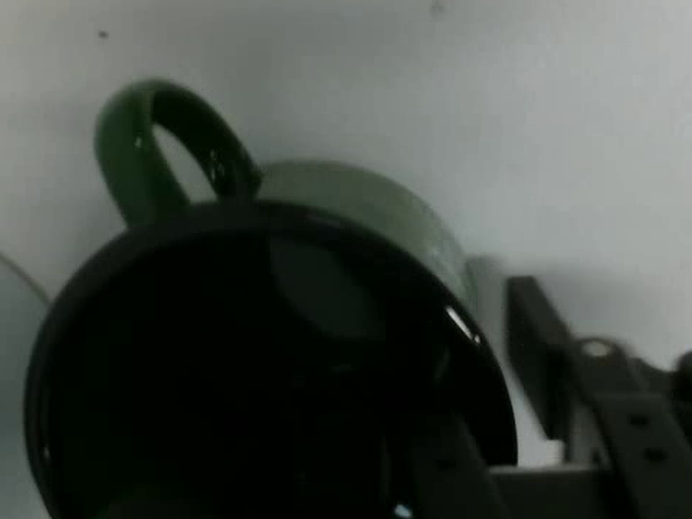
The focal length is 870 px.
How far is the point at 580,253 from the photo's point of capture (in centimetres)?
20.6

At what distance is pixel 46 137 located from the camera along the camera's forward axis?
0.214 metres

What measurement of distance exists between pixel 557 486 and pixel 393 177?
100mm

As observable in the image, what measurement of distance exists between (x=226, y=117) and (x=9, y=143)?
0.057m

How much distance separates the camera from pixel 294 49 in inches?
7.93

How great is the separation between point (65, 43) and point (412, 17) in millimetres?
84

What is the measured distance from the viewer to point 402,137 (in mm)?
204

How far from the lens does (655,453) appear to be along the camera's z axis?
0.390 feet

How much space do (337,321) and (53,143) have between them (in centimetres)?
8.4

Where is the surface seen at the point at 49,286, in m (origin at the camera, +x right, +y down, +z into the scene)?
(-0.077, 0.007, 0.225)

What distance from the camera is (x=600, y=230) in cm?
20.4

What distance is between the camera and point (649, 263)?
205 mm

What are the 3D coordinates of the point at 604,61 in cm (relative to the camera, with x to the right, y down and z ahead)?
(5.7, -4.4, 19.4)

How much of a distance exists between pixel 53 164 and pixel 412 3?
0.317 feet

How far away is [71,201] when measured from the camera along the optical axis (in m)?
0.218

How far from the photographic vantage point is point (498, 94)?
0.651ft

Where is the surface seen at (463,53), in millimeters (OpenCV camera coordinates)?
(27, -47, 197)

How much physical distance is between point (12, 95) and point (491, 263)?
12.4 centimetres
